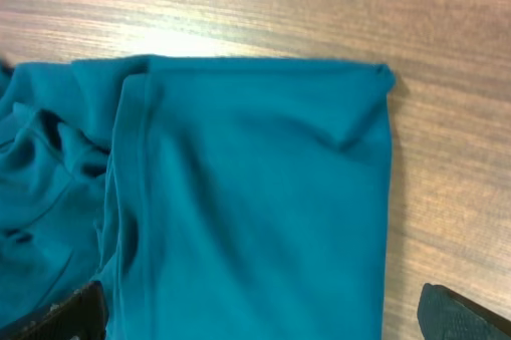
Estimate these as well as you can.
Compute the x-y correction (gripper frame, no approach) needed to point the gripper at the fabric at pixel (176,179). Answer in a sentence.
You'd move 7.0 cm to the left and 2.7 cm down.

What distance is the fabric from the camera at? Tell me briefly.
23.8 cm from the camera.

